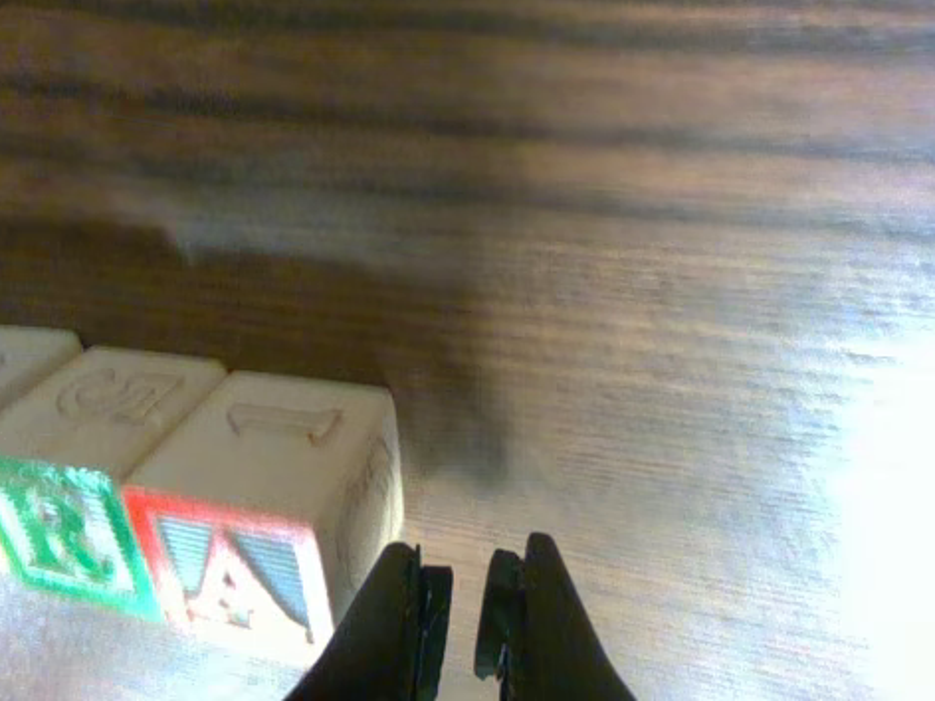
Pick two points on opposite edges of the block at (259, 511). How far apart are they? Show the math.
Physical size ≈ 4.4 cm
Opposite edges: (185, 627), (342, 384)
Size in the image = √((342 - 185)² + (627 - 384)²) = 289 px
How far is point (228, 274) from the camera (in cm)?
10.3
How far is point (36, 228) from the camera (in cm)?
11.0
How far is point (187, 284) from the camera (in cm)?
10.6
